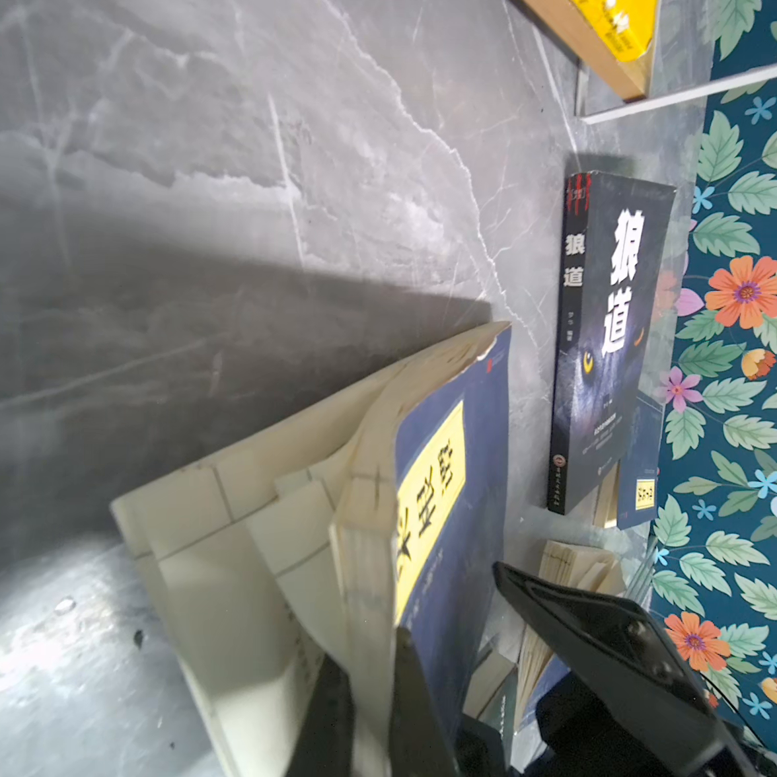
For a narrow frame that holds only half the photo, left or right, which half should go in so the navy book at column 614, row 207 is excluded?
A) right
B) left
B)
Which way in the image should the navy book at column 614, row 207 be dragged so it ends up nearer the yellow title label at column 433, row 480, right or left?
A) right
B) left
B)
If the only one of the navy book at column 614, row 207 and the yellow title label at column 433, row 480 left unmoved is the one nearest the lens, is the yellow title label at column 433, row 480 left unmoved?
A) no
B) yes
B)
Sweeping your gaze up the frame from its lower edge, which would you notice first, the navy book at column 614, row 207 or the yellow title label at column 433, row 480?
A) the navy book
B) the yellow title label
B)
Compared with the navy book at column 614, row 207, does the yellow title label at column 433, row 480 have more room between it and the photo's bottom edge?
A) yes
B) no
B)
